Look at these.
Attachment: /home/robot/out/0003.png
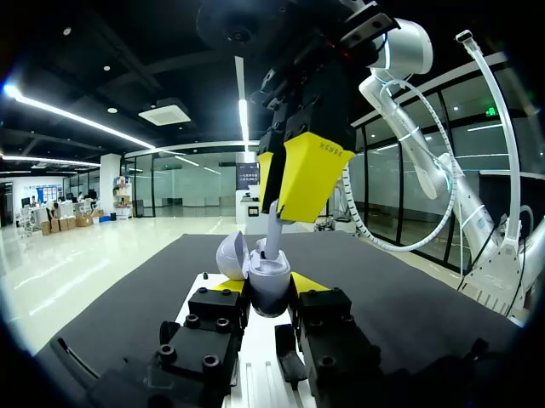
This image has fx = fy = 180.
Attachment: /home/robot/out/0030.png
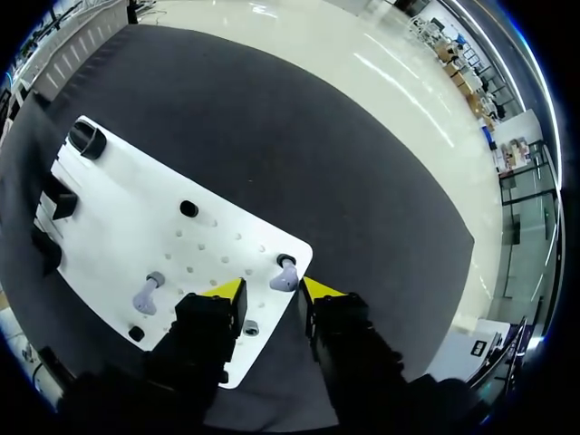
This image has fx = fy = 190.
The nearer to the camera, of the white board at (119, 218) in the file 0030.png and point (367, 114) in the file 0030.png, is the white board at (119, 218) in the file 0030.png.
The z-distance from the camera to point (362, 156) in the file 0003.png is 12ft.
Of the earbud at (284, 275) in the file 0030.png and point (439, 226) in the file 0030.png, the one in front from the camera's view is the earbud at (284, 275) in the file 0030.png.
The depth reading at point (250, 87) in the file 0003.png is 9ft.
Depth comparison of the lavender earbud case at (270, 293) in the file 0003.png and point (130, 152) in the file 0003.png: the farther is point (130, 152) in the file 0003.png.
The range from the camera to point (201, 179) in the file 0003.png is 16ft.
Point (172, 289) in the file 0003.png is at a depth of 1ft.
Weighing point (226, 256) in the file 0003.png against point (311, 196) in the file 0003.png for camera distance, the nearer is point (311, 196) in the file 0003.png.
